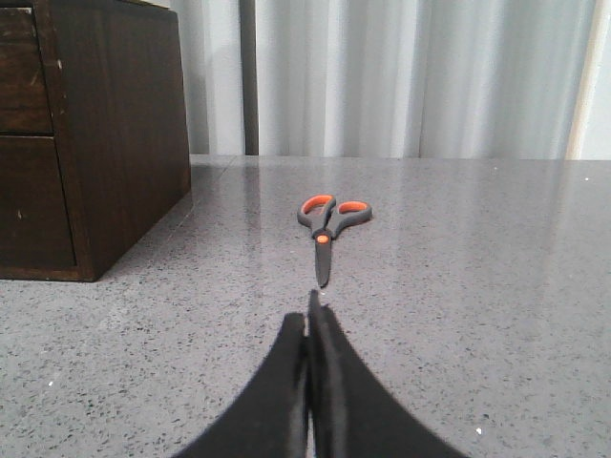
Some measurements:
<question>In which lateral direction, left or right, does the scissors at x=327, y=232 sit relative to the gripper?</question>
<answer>right</answer>
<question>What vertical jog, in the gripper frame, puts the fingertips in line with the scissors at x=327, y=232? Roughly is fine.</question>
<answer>down 0.10 metres</answer>
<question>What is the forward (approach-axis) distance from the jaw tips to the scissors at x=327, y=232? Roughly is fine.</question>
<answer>0.32 metres</answer>
